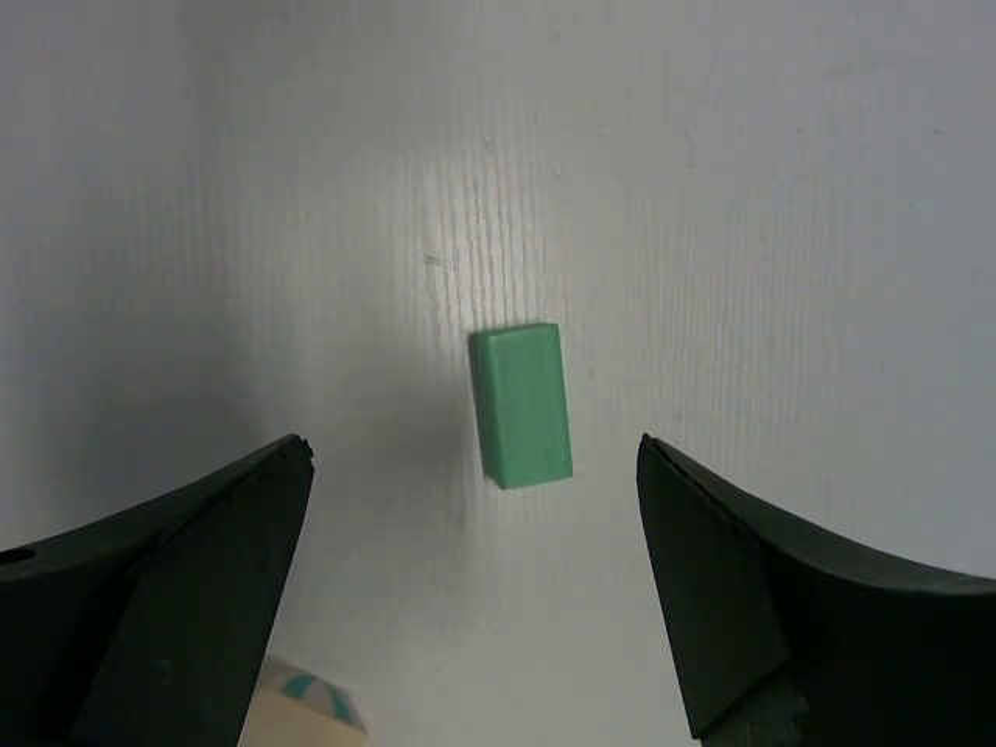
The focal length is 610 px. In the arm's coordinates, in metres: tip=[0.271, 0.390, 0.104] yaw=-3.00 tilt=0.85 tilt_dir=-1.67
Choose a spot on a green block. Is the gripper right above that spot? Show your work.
Green block: at (517, 364)
Going straight down, the gripper lands at: (422, 410)
Offset right in the image ≈ 0.033 m
Offset up in the image ≈ 0.018 m
Image right, in the arm's axes = (cos(yaw), sin(yaw)) = (cos(-3.00), sin(-3.00)) = (-0.990, -0.141)
Image up, in the arm's axes = (-sin(yaw), cos(yaw)) = (0.141, -0.990)
Move = offset right * image right + offset up * image up = 0.033 * (-0.990, -0.141) + 0.018 * (0.141, -0.990) = (-0.030, -0.022) m
New position = tip + move = (0.271, 0.390) + (-0.030, -0.022) = (0.241, 0.368) m
Distance to move = sqrt((-0.030)^2 + (-0.022)^2) = 0.037 m
Lined up (within 0.02 m)? 0.037 >= 0.02, so no
